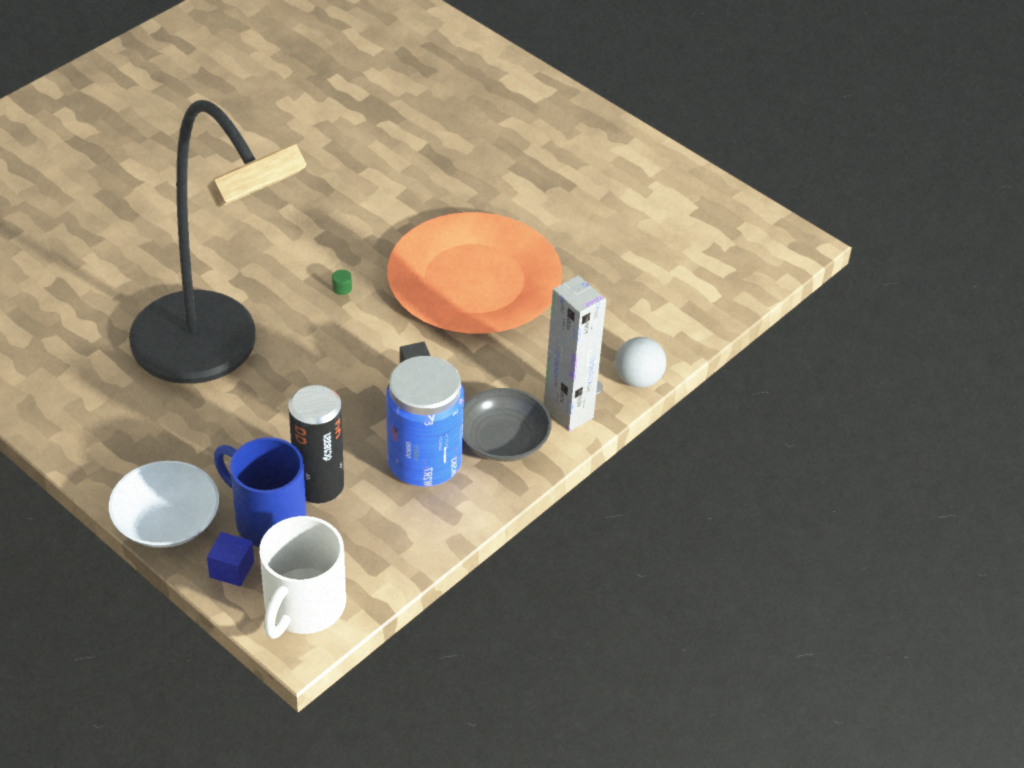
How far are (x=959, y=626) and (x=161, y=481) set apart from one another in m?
1.337

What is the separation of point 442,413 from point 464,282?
32.3 cm

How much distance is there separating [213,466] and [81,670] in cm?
79.4

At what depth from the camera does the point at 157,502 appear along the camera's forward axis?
78.14 inches

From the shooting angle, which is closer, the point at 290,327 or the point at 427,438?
the point at 427,438

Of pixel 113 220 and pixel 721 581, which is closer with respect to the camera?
pixel 113 220

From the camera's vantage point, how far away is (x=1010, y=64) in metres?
3.744

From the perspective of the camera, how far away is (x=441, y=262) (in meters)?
2.250

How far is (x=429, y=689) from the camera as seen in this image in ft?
8.841

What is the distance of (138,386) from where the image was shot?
6.891 feet

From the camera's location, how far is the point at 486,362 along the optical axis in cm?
214.7

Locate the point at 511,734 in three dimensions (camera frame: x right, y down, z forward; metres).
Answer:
(-0.001, 0.488, 2.650)

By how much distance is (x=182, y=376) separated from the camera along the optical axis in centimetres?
209.3

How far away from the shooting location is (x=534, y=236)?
2272 millimetres

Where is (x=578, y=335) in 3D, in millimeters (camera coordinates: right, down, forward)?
(69, -50, 1970)

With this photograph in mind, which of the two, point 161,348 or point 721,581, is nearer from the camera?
point 161,348

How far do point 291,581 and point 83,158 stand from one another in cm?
77.8

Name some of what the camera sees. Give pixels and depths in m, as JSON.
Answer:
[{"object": "block", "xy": [230, 559], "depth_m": 1.900}, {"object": "can", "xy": [318, 441], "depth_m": 1.920}]
